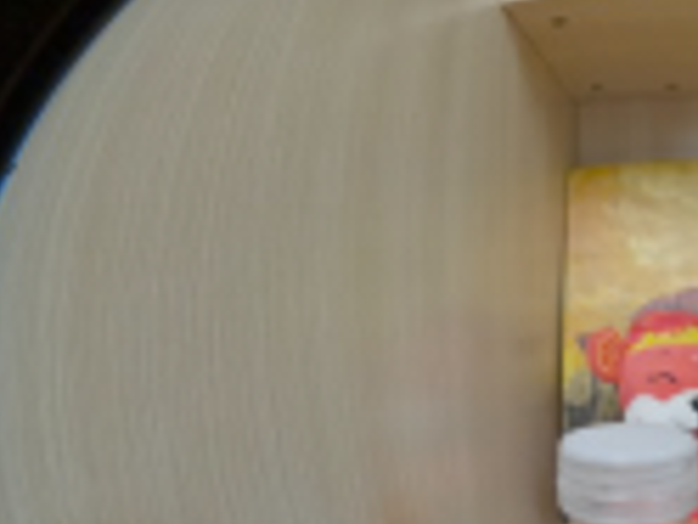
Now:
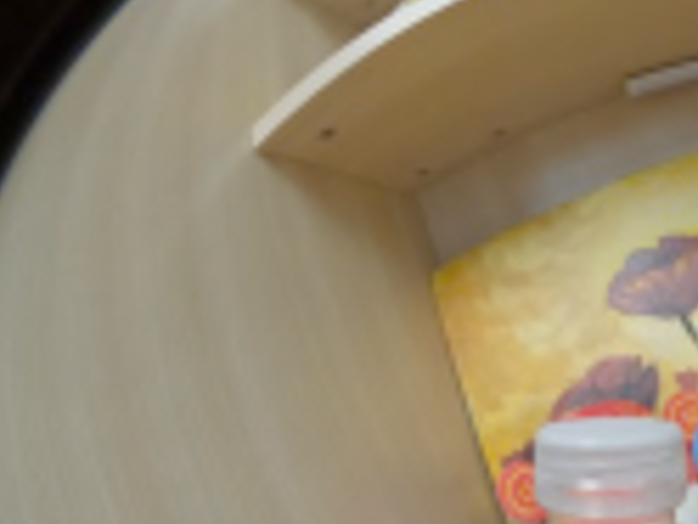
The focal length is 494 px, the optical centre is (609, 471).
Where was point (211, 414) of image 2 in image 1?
[428, 162]
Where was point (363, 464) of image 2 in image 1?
[497, 274]
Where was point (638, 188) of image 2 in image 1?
out of view
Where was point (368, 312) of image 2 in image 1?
[530, 170]
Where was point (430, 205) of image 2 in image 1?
[587, 117]
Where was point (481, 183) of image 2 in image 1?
[637, 118]
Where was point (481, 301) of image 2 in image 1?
[608, 206]
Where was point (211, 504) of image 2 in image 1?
[405, 222]
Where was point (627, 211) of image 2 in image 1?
out of view
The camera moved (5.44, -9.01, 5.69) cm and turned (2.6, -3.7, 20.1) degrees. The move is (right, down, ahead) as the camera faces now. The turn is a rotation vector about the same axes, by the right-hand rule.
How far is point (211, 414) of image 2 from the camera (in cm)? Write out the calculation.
Same point in image 1: (428, 162)
Lens distortion: too large to triangulate
Depth by eye ≈ 17.5 cm
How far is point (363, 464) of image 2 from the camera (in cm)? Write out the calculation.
Same point in image 1: (497, 274)
Lens distortion: too large to triangulate
Depth by eye ≈ 28.3 cm
